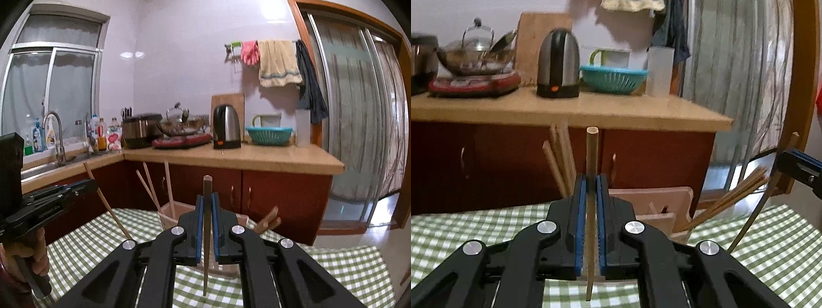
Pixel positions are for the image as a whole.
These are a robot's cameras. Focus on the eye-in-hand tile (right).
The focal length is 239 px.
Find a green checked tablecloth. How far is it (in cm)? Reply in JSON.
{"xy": [437, 252], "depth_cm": 31.3}
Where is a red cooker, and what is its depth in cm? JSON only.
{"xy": [474, 84], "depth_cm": 68.4}
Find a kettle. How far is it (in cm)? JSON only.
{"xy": [559, 62], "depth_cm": 72.3}
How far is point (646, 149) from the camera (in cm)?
66.8
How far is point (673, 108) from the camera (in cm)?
76.7
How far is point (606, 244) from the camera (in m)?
0.070
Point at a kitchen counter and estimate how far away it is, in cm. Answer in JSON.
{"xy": [631, 110], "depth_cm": 67.4}
